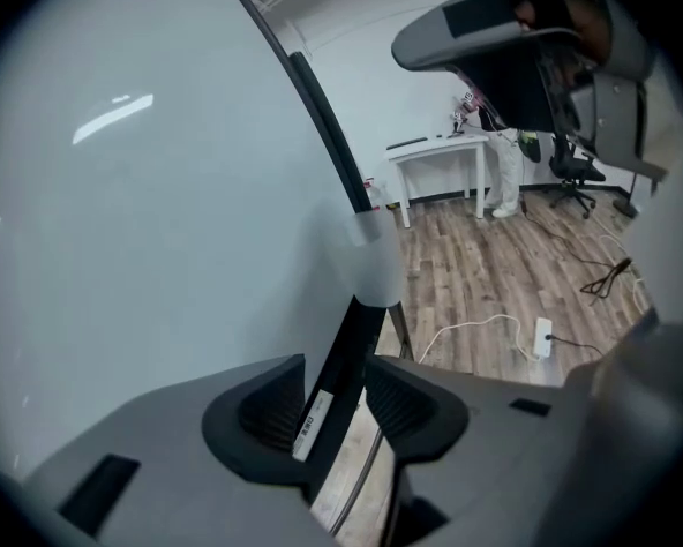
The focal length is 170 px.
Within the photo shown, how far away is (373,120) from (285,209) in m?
2.243

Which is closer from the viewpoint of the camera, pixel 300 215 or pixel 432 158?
pixel 300 215

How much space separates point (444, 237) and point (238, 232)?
66.59 inches

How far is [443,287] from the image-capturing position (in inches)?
43.66

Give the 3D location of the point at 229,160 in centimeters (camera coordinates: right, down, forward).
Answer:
(-8.1, -8.2, 9.9)

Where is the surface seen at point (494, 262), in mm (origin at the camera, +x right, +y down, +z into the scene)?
(1114, -75, 1046)

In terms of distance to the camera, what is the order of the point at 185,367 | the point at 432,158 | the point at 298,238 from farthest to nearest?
the point at 432,158, the point at 298,238, the point at 185,367

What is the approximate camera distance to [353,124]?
166.6 centimetres

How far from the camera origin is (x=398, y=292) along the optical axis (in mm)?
220

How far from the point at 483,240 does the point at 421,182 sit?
1.165m

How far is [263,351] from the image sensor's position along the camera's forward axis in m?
0.124

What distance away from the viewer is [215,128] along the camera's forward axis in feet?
0.282

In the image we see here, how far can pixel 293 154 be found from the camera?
153 mm

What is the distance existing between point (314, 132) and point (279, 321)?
0.220 m

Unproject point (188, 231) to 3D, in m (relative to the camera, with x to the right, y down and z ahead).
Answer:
(-0.091, -0.025, 0.081)

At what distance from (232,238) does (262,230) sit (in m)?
0.026

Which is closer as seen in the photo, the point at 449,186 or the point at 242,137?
the point at 242,137

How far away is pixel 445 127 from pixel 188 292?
2.386 metres

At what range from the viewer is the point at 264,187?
0.127m

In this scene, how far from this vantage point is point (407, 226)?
1.774 metres

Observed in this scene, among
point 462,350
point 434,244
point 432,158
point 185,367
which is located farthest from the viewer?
point 432,158

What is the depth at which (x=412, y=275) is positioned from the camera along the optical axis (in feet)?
4.270

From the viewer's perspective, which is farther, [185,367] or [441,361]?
[441,361]
